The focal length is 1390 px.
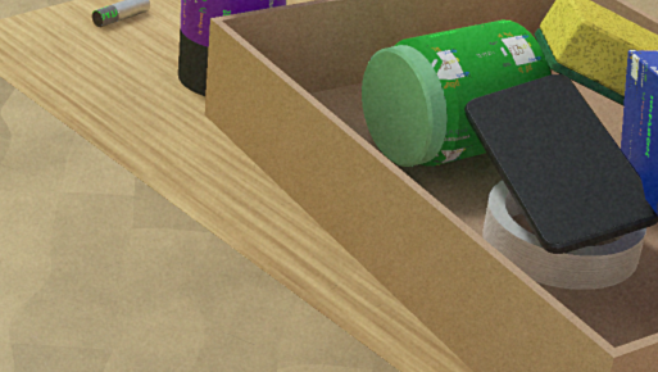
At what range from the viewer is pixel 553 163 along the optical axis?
2.735ft

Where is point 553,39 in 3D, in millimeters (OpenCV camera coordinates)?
(146, -96, 914)

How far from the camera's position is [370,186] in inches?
32.00

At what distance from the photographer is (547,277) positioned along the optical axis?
834 mm

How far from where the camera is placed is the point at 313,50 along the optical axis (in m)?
0.997

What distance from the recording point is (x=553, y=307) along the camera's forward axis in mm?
693

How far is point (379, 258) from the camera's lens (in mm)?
821

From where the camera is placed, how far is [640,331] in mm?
806

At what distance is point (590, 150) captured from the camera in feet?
2.745

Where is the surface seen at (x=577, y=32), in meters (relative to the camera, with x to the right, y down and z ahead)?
(0.156, -0.097, 0.886)

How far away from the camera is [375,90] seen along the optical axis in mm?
931

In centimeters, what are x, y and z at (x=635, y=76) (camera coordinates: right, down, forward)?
(18.1, -6.5, 83.6)
